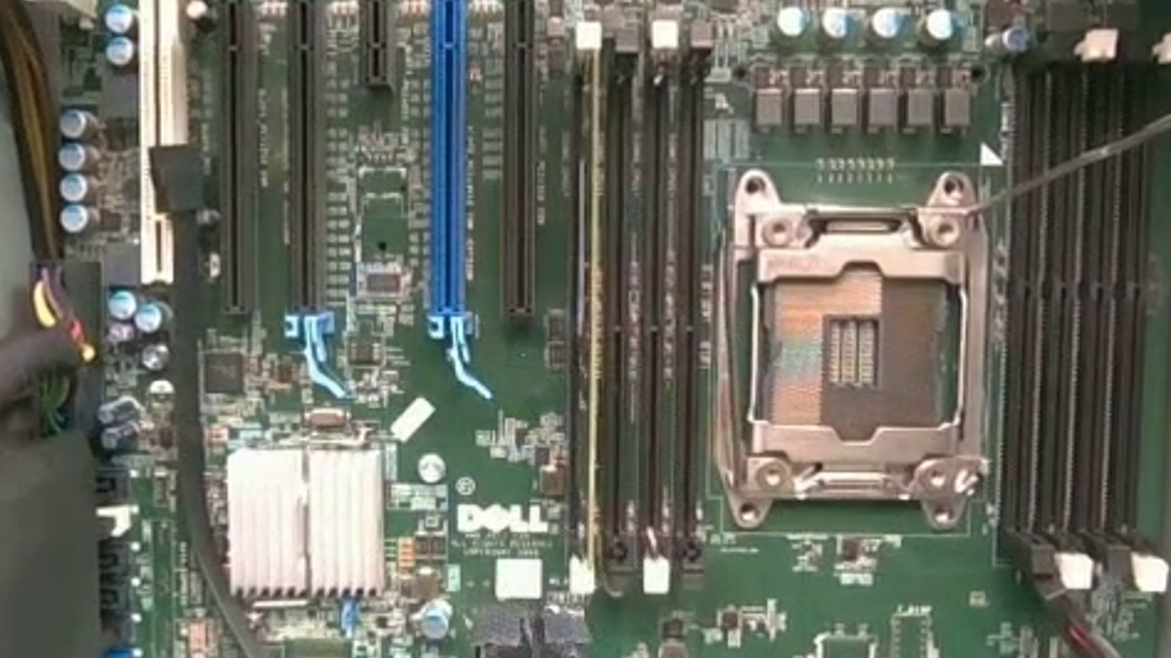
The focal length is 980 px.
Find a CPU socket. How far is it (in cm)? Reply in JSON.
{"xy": [852, 315], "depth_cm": 28.0}
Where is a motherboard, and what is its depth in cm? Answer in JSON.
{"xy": [649, 350], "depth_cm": 28.3}
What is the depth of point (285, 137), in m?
0.287
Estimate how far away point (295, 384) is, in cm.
29.2
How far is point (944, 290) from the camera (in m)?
0.279
